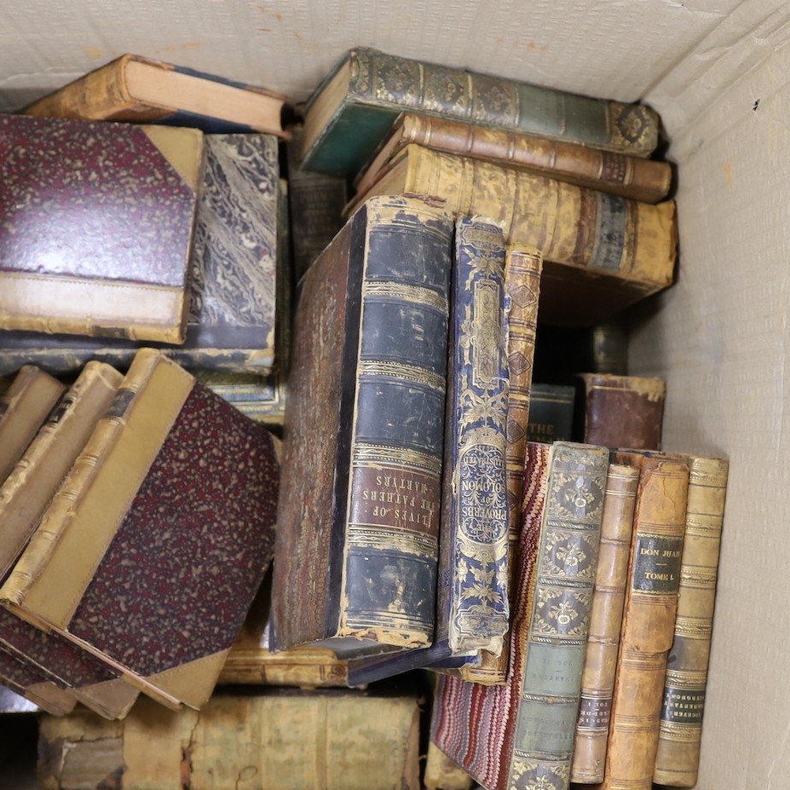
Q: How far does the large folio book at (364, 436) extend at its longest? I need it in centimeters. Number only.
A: 25.2
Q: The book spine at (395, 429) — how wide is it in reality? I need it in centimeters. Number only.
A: 4.8
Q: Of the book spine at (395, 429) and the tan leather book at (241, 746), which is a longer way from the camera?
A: tan leather book
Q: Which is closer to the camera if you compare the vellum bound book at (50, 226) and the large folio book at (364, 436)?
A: large folio book
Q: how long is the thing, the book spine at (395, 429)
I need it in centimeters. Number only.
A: 24.1
